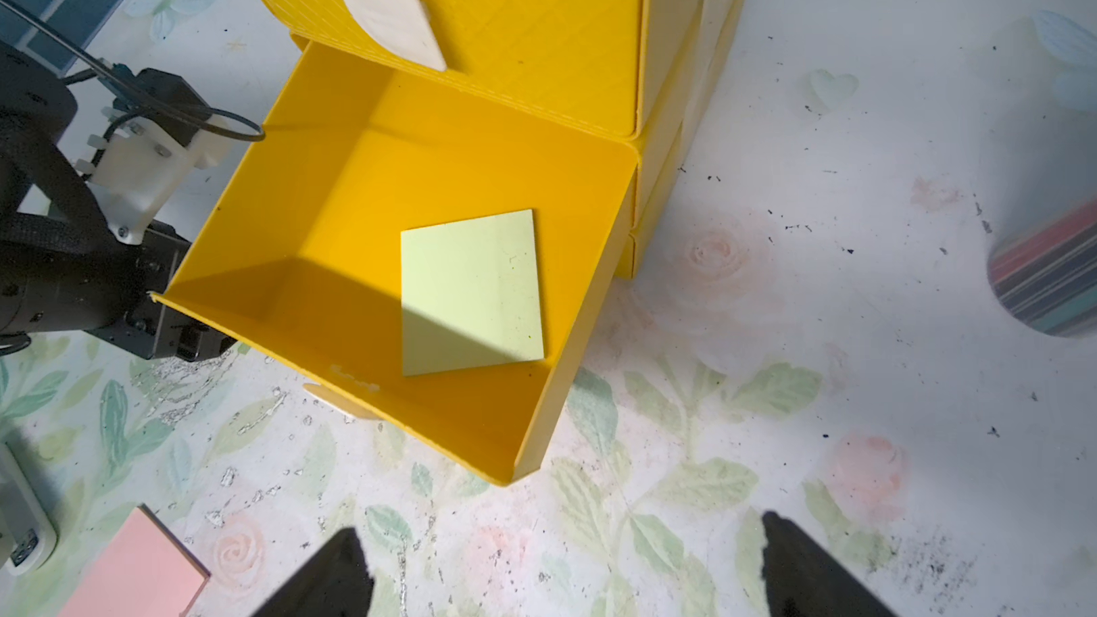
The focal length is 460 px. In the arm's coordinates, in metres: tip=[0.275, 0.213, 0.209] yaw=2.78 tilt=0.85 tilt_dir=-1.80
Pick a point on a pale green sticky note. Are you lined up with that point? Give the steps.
Pale green sticky note: at (472, 302)
Where the gripper would land if it went straight down: (603, 499)
Offset right in the picture: about -0.063 m
Offset up in the picture: about 0.092 m
Picture right, in the arm's axes = (cos(yaw), sin(yaw)) = (cos(2.78), sin(2.78)) = (-0.935, 0.354)
Picture up, in the arm's axes = (-sin(yaw), cos(yaw)) = (-0.354, -0.935)
Move = offset right * picture right + offset up * picture up = -0.063 * (-0.935, 0.354) + 0.092 * (-0.354, -0.935) = (0.026, -0.108) m
Goal = tip + move = (0.275, 0.213) + (0.026, -0.108) = (0.301, 0.105) m
Distance to move = sqrt(0.026^2 + (-0.108)^2) = 0.111 m
Lined up (within 0.02 m)? 0.111 >= 0.02, so no
